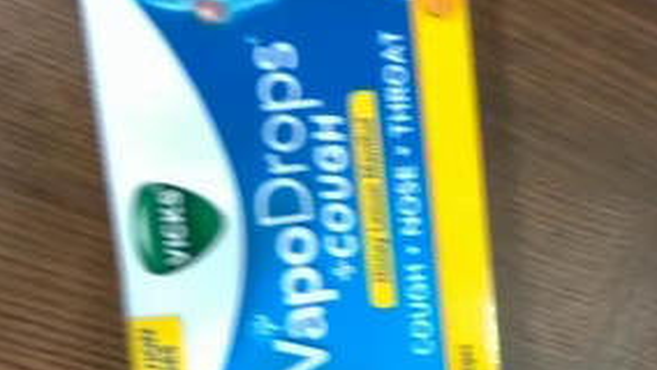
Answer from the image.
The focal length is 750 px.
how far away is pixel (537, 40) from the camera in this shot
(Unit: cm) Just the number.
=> 19.3
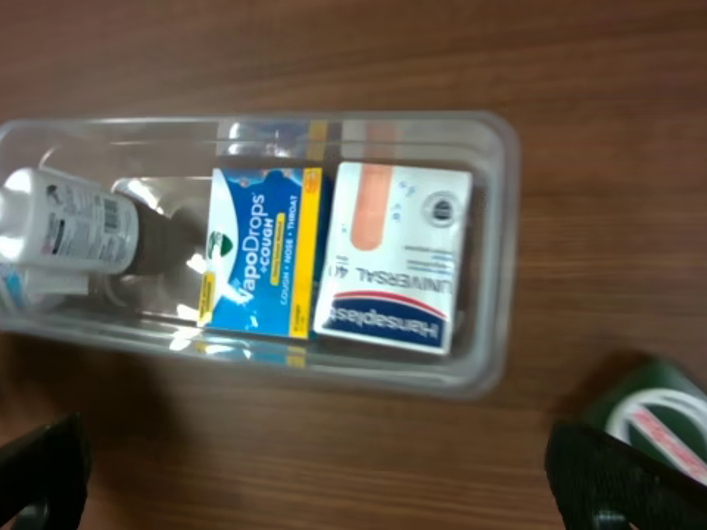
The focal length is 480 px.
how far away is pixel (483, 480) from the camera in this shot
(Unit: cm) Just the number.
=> 30.2
